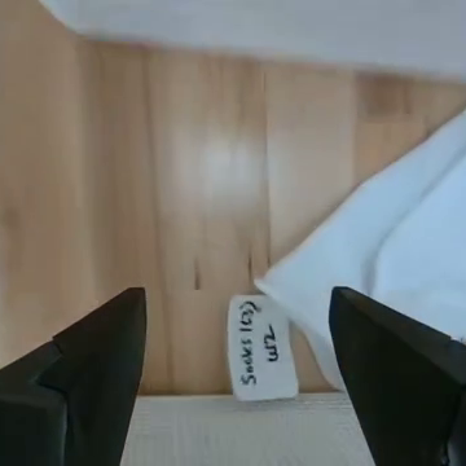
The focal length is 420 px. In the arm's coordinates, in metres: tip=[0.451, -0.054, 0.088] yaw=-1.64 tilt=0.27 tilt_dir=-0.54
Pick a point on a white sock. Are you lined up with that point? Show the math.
White sock: pixel (451, 246)
Going straight down, the gripper lands at: (195, 252)
Gap right in the picture ≈ 0.131 m
Gap up in the picture ≈ 0.001 m
Picture right, in the arm's axes = (cos(yaw), sin(yaw)) = (cos(-1.64), sin(-1.64)) = (-0.069, -0.998)
Picture up, in the arm's axes = (-sin(yaw), cos(yaw)) = (0.998, -0.069)
Move = gap right × picture right + gap up × picture up = 0.131 × (-0.069, -0.998) + 0.001 × (0.998, -0.069) = (-0.008, -0.131) m
Target = tip + move = (0.451, -0.054) + (-0.008, -0.131) = (0.443, -0.185) m
Distance to move = √((-0.008)² + (-0.131)²) = 0.131 m
Lined up (within 0.02 m)? 0.131 ≥ 0.02, so no
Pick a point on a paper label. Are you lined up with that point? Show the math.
Paper label: pixel (263, 348)
Going straight down, the gripper lands at: (195, 252)
Gap right in the picture ≈ 0.031 m
Gap up in the picture ≈ -0.045 m
Picture right, in the arm's axes = (cos(yaw), sin(yaw)) = (cos(-1.64), sin(-1.64)) = (-0.069, -0.998)
Picture up, in the arm's axes = (-sin(yaw), cos(yaw)) = (0.998, -0.069)
Move = gap right × picture right + gap up × picture up = 0.031 × (-0.069, -0.998) + (-0.045) × (0.998, -0.069) = (-0.047, -0.028) m
Target = tip + move = (0.451, -0.054) + (-0.047, -0.028) = (0.404, -0.082) m
Distance to move = √((-0.047)² + (-0.028)²) = 0.055 m
Lined up (within 0.02 m)? 0.055 ≥ 0.02, so no
